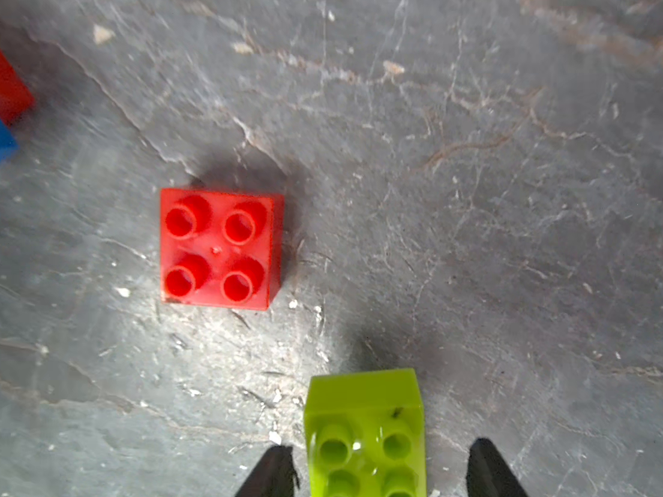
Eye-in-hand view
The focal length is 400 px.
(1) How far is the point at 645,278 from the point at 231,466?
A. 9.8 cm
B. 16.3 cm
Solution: B. 16.3 cm
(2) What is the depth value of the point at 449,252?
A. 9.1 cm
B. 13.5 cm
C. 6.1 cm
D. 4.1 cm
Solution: B. 13.5 cm
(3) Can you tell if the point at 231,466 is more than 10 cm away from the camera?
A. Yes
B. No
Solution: A. Yes
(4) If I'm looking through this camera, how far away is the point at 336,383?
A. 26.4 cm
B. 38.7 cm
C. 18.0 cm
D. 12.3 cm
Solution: D. 12.3 cm
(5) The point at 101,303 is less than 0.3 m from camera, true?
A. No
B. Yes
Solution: B. Yes
